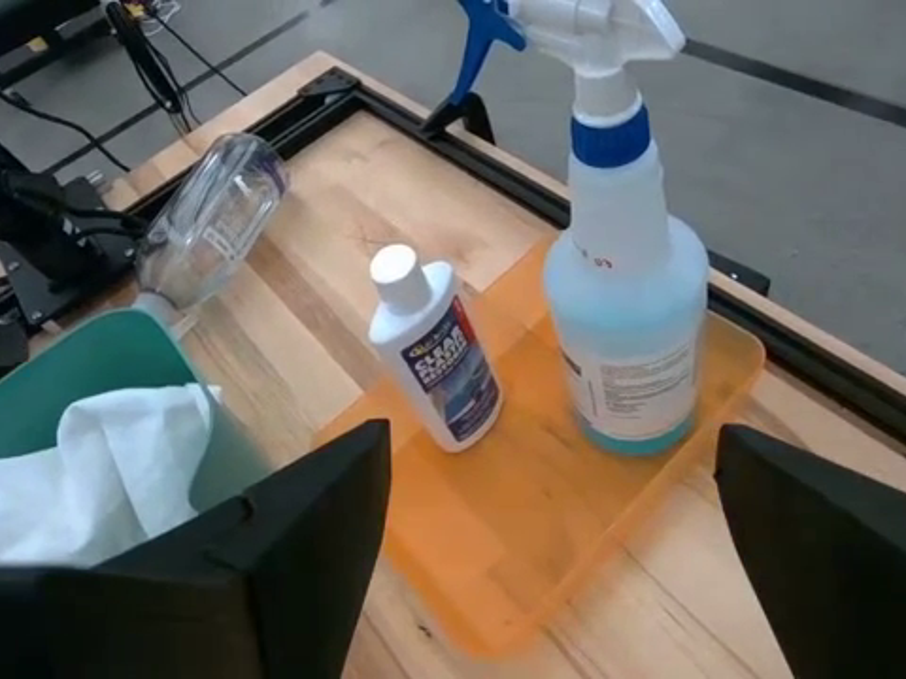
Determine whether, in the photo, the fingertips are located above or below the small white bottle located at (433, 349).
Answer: Below
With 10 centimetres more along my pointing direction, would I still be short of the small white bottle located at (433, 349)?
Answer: Yep
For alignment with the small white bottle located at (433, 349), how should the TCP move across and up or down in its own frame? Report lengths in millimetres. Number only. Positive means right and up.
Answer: (-49, -76)
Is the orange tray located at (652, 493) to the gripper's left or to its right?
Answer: right
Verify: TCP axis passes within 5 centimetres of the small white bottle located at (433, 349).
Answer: Nope
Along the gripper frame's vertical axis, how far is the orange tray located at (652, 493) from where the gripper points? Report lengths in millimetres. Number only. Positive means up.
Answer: -171
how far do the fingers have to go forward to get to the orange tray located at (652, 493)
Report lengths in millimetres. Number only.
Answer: 234
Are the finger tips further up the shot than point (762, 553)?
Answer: Yep
